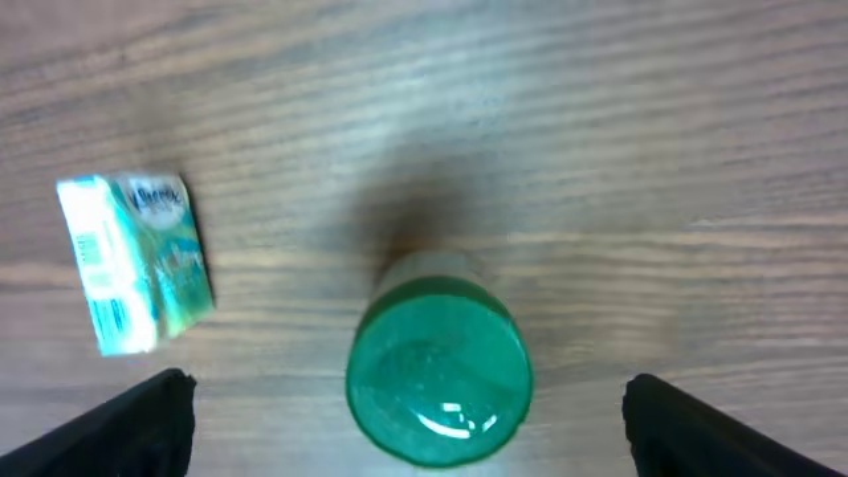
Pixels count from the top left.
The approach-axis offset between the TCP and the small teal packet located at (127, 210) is 9.4 centimetres.
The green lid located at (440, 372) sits 3.8 centimetres from the gripper's fingertips.
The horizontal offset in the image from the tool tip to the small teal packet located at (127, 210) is 12.3 centimetres to the left.
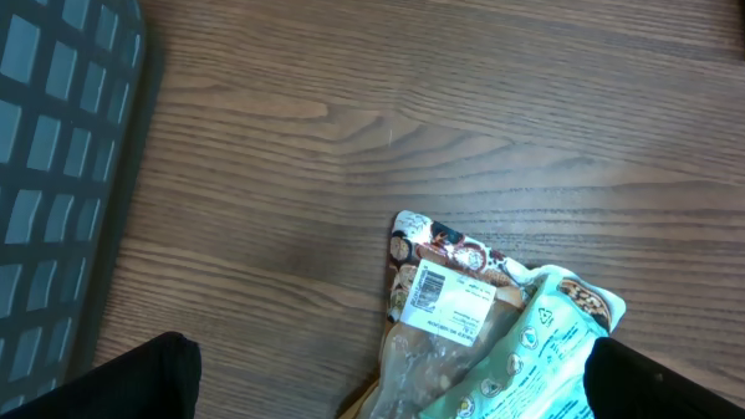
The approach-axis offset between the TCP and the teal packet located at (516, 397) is 8.4 centimetres.
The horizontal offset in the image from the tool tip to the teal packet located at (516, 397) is 7.2 centimetres to the right.
